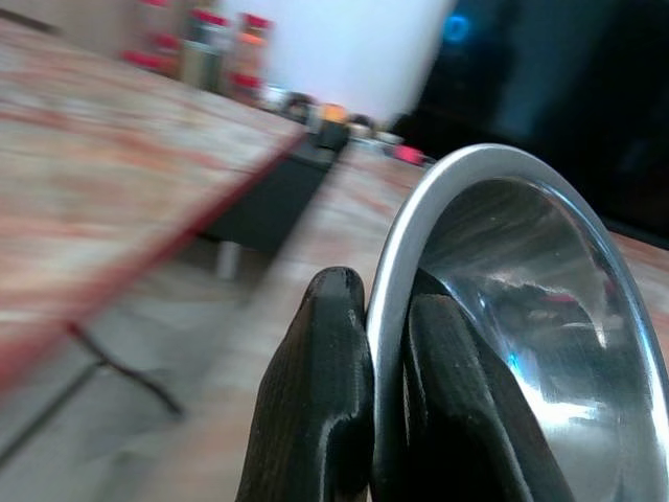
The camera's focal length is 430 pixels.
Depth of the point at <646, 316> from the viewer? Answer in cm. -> 14.3 cm
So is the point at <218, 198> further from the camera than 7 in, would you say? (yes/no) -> yes
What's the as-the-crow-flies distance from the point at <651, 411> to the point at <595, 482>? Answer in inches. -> 1.2 in
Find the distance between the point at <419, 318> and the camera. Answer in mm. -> 72 mm
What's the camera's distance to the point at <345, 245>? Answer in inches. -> 17.9 in
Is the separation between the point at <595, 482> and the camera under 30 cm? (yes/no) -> yes
